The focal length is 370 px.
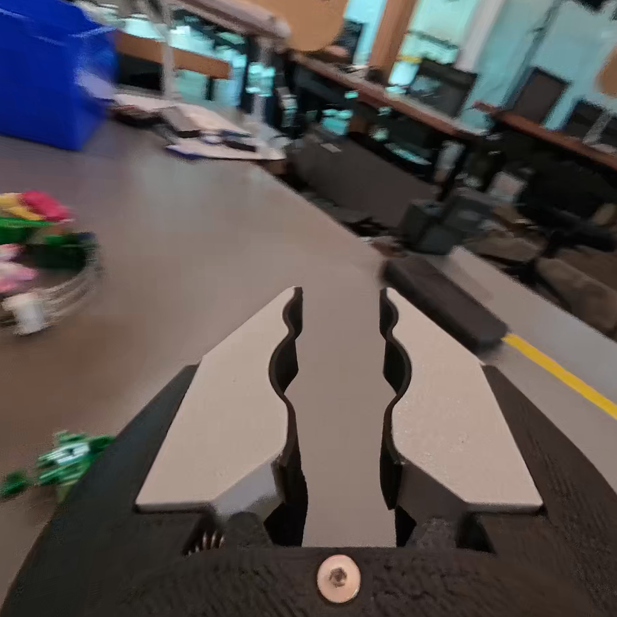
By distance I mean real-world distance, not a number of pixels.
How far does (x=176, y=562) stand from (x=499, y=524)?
1.97 inches

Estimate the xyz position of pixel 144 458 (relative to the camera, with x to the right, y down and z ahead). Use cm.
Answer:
(-3.1, 3.0, 7.3)

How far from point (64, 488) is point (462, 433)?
0.15 metres

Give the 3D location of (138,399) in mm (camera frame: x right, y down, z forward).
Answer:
(-85, 47, 194)

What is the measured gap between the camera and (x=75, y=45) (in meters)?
0.35

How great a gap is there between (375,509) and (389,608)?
14.7 cm

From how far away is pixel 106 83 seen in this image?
0.48 meters

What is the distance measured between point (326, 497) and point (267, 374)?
11.4cm

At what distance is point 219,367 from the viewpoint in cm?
9.6

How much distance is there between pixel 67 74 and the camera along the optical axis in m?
0.36

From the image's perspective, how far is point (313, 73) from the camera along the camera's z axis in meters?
2.03

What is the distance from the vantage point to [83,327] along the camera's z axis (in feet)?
0.73

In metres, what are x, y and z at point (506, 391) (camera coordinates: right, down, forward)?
(0.047, 0.020, 0.081)

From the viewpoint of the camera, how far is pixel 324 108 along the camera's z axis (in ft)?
7.80

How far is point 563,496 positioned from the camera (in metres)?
0.06

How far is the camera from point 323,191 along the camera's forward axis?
602 millimetres

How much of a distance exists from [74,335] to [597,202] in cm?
264.4
